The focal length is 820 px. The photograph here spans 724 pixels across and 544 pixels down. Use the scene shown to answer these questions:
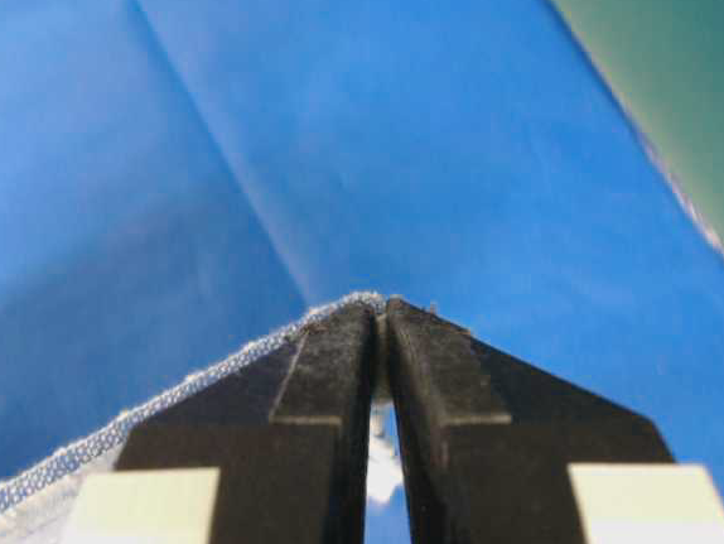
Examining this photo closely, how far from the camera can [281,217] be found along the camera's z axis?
0.325 meters

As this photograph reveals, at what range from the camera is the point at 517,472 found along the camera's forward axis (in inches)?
3.08

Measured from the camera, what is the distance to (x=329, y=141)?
338 mm

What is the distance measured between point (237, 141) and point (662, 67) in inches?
7.14

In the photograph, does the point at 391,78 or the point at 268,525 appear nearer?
the point at 268,525

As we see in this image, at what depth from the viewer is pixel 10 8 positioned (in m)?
0.346

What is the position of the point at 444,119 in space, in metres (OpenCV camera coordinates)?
(0.034, -0.064, 0.343)

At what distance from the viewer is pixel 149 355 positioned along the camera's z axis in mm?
299

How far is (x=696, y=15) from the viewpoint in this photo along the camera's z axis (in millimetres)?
352

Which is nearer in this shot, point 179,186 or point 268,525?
point 268,525

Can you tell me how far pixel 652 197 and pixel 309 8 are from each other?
0.165 m

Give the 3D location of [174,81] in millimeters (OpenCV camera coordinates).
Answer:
(-78, -79, 343)

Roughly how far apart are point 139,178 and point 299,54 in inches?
3.37

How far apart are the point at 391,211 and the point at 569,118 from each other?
86mm

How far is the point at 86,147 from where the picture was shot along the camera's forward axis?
33.2cm

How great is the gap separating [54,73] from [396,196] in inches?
5.94

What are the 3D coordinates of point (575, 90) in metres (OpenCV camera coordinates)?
(0.090, -0.077, 0.347)

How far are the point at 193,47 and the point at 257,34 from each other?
1.09 inches

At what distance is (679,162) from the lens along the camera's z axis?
0.334 meters

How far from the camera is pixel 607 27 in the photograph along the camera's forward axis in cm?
35.4

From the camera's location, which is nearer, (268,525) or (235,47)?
(268,525)
